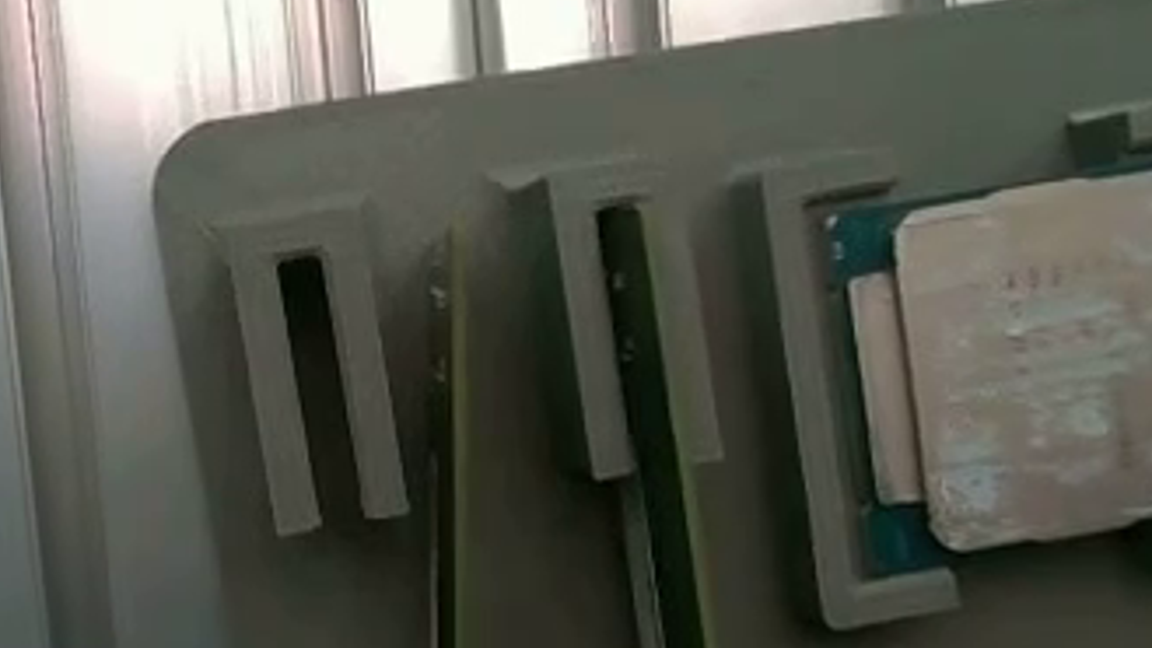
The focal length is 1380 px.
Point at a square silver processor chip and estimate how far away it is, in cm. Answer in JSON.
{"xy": [1062, 324], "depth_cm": 16.7}
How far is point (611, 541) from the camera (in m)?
0.18
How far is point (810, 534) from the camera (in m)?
0.17
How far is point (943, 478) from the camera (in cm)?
16.7
